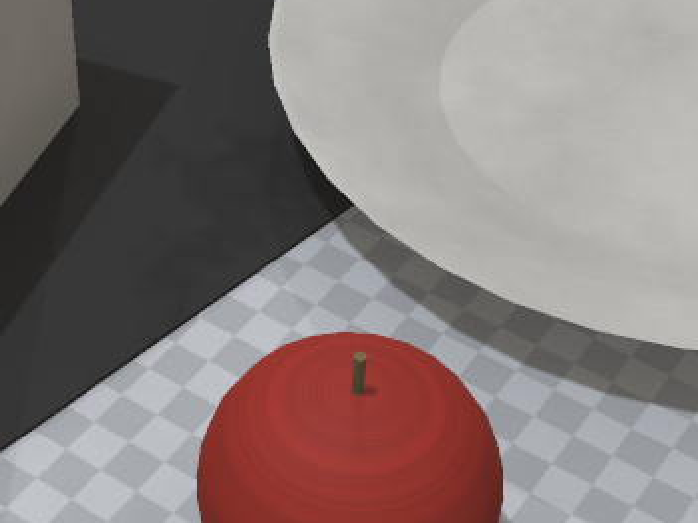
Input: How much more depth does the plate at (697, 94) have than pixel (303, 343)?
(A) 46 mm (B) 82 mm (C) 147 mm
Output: C
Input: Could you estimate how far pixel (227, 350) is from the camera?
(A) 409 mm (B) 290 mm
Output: A
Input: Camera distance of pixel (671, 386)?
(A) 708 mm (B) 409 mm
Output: B
